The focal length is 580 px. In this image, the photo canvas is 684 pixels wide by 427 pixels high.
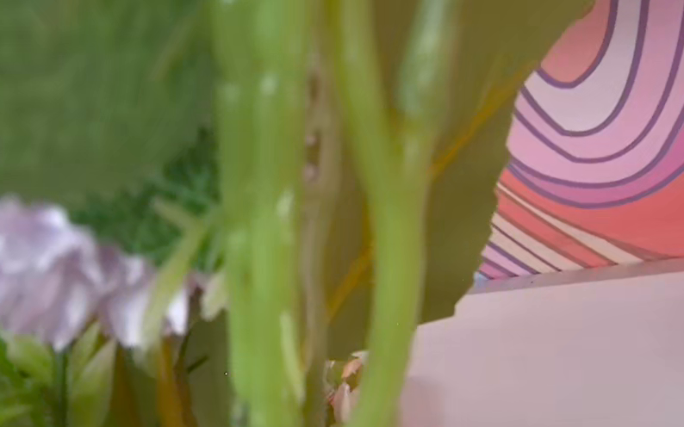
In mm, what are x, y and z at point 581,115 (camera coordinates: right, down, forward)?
(169, -60, 460)

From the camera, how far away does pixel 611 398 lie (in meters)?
0.379

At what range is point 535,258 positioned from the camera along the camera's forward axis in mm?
522

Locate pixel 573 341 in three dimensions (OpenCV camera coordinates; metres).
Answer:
(0.164, 0.090, 0.430)

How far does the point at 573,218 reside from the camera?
19.53 inches

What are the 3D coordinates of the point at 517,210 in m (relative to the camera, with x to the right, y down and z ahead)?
(0.141, 0.003, 0.507)

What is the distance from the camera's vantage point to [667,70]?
0.433 m

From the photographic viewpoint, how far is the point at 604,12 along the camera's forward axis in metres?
0.427

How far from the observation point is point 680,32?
421mm

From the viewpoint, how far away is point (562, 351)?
0.426m

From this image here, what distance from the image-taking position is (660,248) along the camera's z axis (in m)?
0.489

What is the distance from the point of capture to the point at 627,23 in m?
0.427
